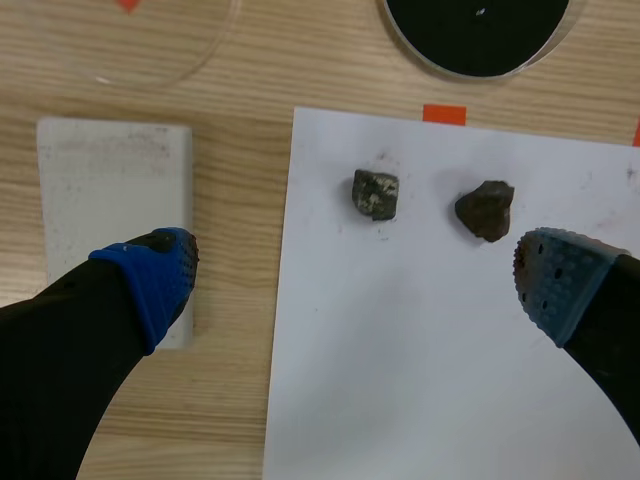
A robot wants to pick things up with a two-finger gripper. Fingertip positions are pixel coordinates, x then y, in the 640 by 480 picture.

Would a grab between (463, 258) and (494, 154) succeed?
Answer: Yes

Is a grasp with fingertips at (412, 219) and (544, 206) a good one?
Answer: Yes

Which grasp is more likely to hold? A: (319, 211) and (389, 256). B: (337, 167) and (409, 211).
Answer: B

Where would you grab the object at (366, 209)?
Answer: [[352, 236], [390, 148]]

